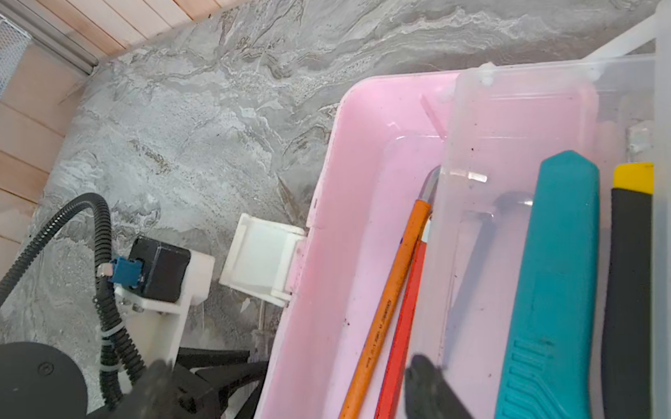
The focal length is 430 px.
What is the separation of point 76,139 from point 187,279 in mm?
548

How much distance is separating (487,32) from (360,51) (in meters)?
0.12

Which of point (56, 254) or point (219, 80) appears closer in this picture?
point (219, 80)

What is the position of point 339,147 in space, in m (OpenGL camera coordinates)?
(0.001, 0.044, -0.314)

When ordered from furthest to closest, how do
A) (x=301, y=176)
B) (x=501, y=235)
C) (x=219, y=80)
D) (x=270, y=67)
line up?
(x=219, y=80)
(x=270, y=67)
(x=301, y=176)
(x=501, y=235)

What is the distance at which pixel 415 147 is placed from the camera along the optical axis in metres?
0.35

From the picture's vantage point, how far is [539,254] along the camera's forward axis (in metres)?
0.21

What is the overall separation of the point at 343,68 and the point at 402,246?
0.19 meters

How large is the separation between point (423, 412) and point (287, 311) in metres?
0.20

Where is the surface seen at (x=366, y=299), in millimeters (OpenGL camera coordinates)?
(20, -59, -333)

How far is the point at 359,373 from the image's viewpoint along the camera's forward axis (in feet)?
1.01

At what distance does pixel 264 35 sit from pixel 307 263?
0.33m

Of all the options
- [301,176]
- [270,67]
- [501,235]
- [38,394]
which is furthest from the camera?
[270,67]

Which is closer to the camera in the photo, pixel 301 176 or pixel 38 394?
pixel 38 394

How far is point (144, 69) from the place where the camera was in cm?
63.1

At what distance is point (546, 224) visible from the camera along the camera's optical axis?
21.0 cm

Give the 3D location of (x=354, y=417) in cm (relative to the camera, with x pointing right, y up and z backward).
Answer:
(0.9, -12.3, -30.4)

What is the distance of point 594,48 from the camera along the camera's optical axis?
313mm

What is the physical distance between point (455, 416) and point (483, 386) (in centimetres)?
21.3

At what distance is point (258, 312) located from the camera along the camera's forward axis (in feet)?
1.24

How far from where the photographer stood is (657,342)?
15.1cm

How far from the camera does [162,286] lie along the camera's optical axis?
254 mm

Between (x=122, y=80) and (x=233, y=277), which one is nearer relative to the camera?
(x=233, y=277)
